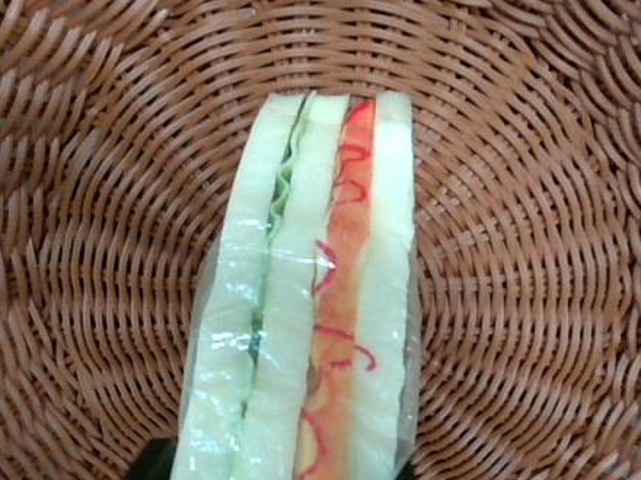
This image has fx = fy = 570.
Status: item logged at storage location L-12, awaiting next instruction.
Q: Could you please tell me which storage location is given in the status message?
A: The storage location given is L-12.
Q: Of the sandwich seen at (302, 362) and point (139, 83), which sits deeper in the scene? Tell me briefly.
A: That would be point (139, 83).
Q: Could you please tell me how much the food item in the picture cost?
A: I can't tell its price from the photo
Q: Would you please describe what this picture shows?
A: A sandwich with green and orange-red layers, in clear plastic wrap, is in front of a brown woven wicker surface.
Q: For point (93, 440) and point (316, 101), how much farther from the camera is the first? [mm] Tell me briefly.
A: It's 43 mm deeper.
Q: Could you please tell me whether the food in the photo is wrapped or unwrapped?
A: Wrapped in clear plastic
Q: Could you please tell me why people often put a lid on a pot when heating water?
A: A lid keeps heat in, so the water boils sooner.
